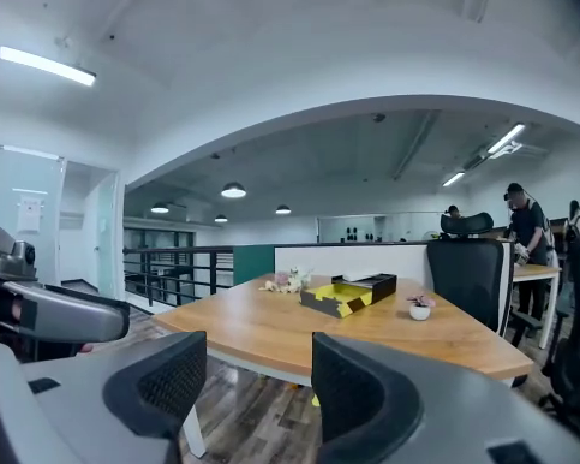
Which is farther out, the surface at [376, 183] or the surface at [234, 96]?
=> The surface at [376, 183].
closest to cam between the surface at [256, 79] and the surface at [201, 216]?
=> The surface at [256, 79].
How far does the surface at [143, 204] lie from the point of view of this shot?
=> Around 4.36 meters.
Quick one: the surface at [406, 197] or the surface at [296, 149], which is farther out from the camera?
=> The surface at [406, 197].
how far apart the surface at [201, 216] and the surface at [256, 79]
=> Around 4.53 meters.
